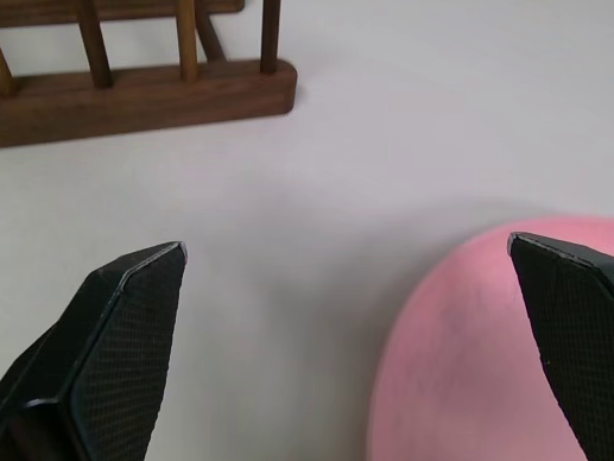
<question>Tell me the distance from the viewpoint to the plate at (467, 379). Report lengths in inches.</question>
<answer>5.8 in</answer>
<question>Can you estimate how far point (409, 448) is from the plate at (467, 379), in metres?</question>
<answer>0.030 m</answer>
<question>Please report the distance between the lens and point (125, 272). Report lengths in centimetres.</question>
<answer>7.4 cm</answer>
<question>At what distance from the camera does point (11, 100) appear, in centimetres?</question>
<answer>18.8 cm</answer>
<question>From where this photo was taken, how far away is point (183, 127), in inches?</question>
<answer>8.5 in</answer>
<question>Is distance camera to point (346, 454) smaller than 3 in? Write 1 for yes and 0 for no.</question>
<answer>0</answer>
